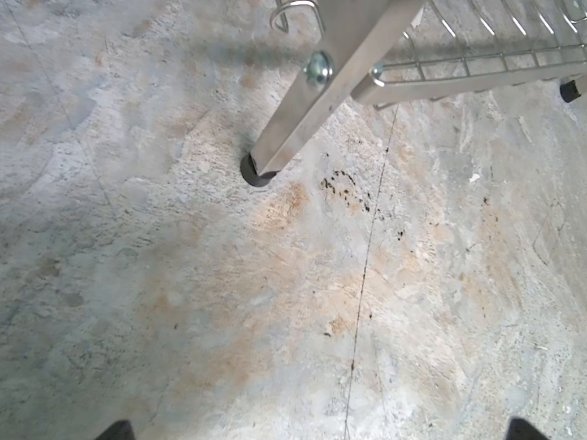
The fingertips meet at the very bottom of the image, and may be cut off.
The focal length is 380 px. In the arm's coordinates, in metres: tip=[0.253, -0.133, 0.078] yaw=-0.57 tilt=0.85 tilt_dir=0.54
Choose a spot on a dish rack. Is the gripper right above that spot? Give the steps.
Dish rack: pixel (465, 7)
Where the gripper would land: (236, 395)
Offset right in the picture ≈ 0.166 m
Offset up in the picture ≈ 0.248 m
Picture right, in the arm's axes = (cos(yaw), sin(yaw)) = (cos(-0.57), sin(-0.57)) = (0.842, -0.540)
Picture up, in the arm's axes = (-sin(yaw), cos(yaw)) = (0.540, 0.842)
Move = offset right × picture right + offset up × picture up = 0.166 × (0.842, -0.540) + 0.248 × (0.540, 0.842) = (0.274, 0.119) m
Target = tip + move = (0.253, -0.133) + (0.274, 0.119) = (0.527, -0.014) m
Distance to move = √(0.274² + 0.119²) = 0.299 m
Lined up (within 0.02 m)? 0.299 ≥ 0.02, so no
